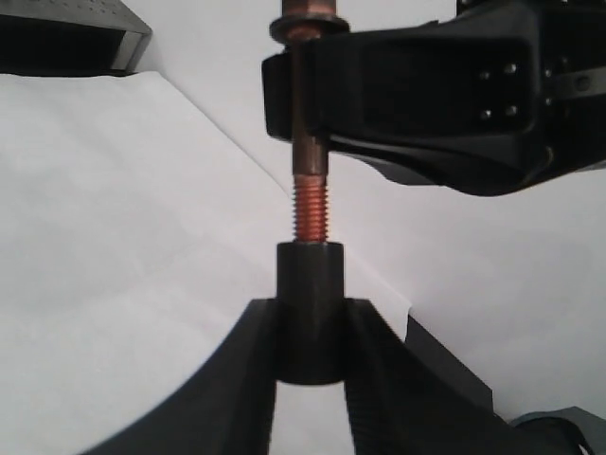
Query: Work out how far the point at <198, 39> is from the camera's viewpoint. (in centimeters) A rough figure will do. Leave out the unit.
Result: 74
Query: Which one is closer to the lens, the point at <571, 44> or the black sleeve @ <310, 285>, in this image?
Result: black sleeve @ <310, 285>
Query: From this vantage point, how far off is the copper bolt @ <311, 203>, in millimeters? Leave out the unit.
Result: 121
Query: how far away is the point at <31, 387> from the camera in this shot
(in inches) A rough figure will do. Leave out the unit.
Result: 13
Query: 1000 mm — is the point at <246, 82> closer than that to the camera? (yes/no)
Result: yes
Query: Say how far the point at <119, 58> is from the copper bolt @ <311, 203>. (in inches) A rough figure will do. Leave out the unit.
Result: 29
